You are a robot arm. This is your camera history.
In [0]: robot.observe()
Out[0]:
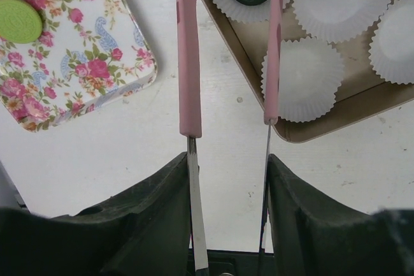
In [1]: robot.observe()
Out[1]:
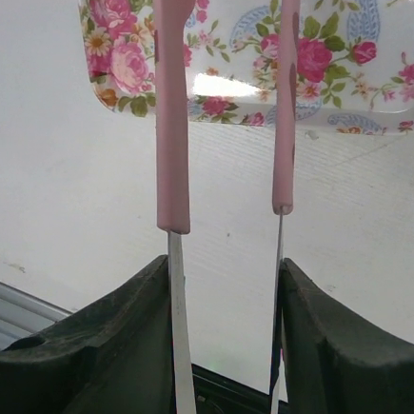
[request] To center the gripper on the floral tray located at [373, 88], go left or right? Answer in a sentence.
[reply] Horizontally, the floral tray located at [373, 88] is offset from the gripper to the right.
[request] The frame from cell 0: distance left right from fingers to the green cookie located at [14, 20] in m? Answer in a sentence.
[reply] Lining my fingers up with the green cookie located at [14, 20] takes a sideways move of 0.227 m left.
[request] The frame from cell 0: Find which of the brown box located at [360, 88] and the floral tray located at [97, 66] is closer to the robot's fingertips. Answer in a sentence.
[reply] Between the brown box located at [360, 88] and the floral tray located at [97, 66], the end effector is closest to the brown box.
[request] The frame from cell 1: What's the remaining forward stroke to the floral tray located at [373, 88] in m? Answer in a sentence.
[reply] The floral tray located at [373, 88] lies ahead of the gripper tips, along the gripper axis, by 0.130 m.
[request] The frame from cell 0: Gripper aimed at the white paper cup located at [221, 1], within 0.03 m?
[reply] yes
